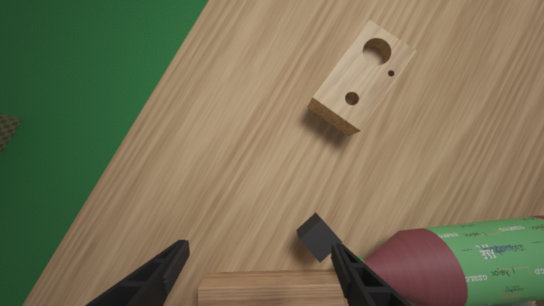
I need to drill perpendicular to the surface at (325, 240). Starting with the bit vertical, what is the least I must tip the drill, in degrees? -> 0
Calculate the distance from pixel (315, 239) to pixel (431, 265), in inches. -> 4
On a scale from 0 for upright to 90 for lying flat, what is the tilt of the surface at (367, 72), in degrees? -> 90
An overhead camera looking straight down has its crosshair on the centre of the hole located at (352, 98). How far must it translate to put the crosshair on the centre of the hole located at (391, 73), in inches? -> 2
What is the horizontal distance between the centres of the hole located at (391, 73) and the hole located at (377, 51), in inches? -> 1
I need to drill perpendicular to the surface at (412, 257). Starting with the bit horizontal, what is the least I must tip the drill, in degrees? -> 39
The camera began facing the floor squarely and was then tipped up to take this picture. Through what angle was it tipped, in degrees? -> 4
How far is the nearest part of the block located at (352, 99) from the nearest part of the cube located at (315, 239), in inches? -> 4
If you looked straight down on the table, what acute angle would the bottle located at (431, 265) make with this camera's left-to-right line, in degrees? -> 6
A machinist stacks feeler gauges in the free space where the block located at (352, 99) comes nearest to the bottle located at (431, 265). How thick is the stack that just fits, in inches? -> 4
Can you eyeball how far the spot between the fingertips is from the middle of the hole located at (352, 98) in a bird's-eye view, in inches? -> 6
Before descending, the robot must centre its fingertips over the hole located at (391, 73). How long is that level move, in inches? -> 8
